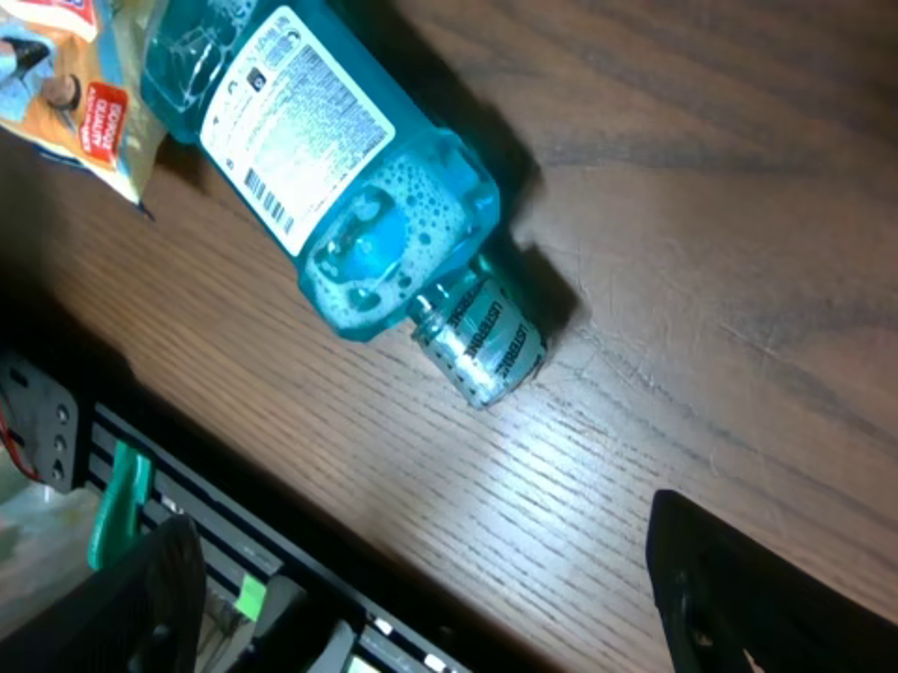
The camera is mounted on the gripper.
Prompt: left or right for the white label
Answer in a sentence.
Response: From the hand's current position, the white label is to the left.

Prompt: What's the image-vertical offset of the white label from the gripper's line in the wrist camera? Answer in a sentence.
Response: The up/down move of the end effector in its own frame that lines it up with the white label is 0.051 meters up.

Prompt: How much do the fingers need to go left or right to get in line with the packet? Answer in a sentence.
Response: Compared with the fingertips, the packet sits off to the side by 0.144 meters left.

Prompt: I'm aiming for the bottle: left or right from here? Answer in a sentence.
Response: To center on the bottle, the arm must translate left.

